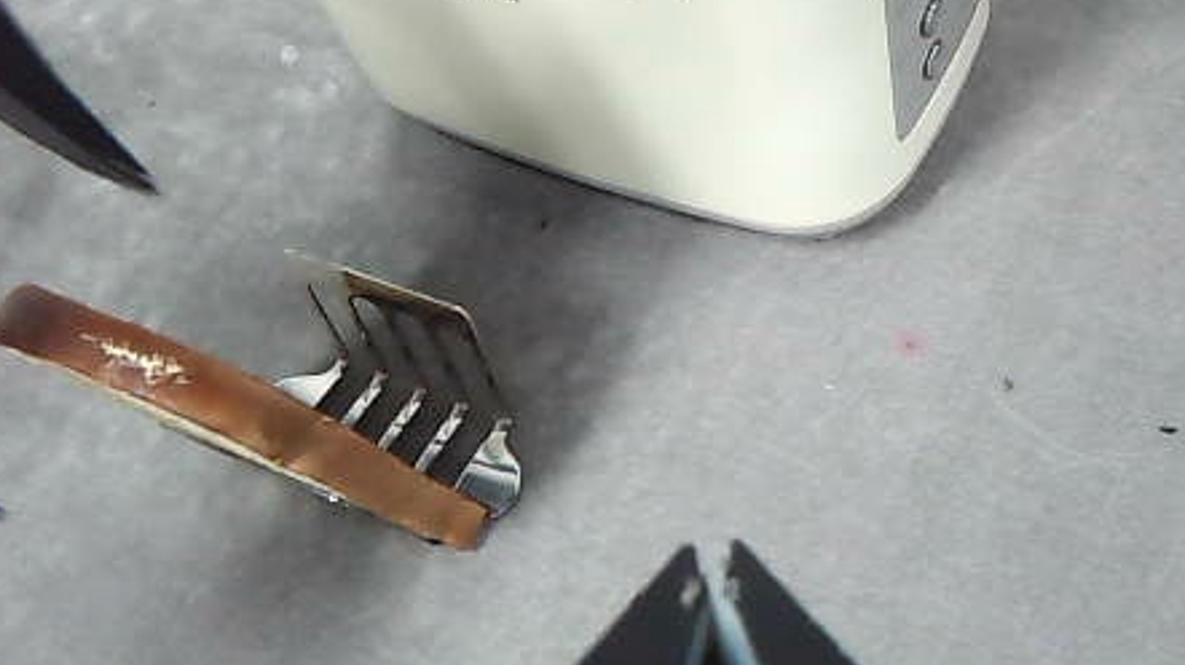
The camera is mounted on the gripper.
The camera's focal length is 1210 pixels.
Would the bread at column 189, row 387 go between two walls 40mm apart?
yes
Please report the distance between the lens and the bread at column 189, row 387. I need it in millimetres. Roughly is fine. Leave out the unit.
297
